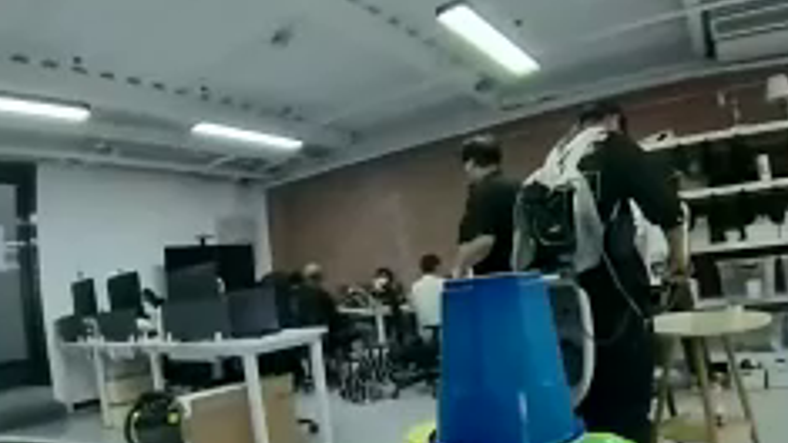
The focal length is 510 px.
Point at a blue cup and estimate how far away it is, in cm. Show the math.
Location: (497, 387)
Opposite edges: (439, 374), (562, 361)
Span in the image = sqrt((562 - 439)^2 + (374 - 361)^2) = 124 px
Physical span ≈ 5.3 cm
Depth = focal length * physical span / span in the image = 510 * 5.3 / 124 = 21.8 cm
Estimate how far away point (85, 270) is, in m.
4.820
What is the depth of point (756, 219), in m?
3.351
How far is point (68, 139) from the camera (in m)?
4.342
